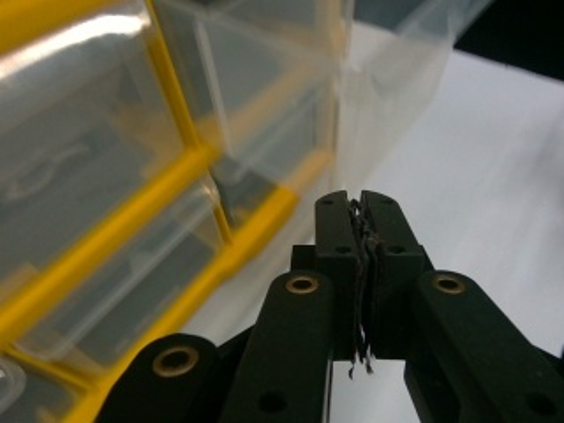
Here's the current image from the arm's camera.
Find the distance between the surface at 378,346 and the surface at 323,258. Give it in centimetres. Format: JSON
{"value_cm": 2}
How far does the camera sit from the surface at 346,390? Give it in centimetres. Format: JSON
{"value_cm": 24}
What's nearer the camera in this picture, the surface at 341,94 or the surface at 378,346? Format: JSON
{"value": "surface at 378,346"}
Kindly provide the distance between the surface at 341,94 and the surface at 115,29. Give it in centimetres. Format: JSON
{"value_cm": 9}
Estimate how far from the lens the surface at 59,118 is. Give it in centimetres. Format: JSON
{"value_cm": 15}
Determine whether the surface at 298,96 or the surface at 323,258 is closer to the camera. Format: JSON
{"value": "surface at 323,258"}
Work out how far the surface at 115,29 is from the camera's viewpoint. Give it in centimetres. Format: JSON
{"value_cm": 14}
